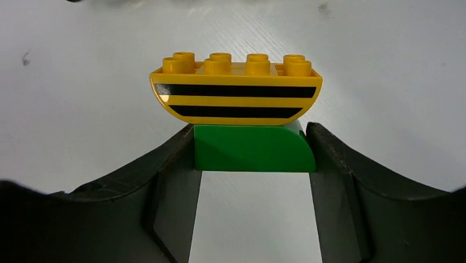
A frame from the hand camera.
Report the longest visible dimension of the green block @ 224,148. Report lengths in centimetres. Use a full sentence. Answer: The longest visible dimension of the green block @ 224,148 is 4.4 cm.
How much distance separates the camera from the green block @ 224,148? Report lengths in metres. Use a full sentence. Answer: From the lens, the green block @ 224,148 is about 0.124 m away.
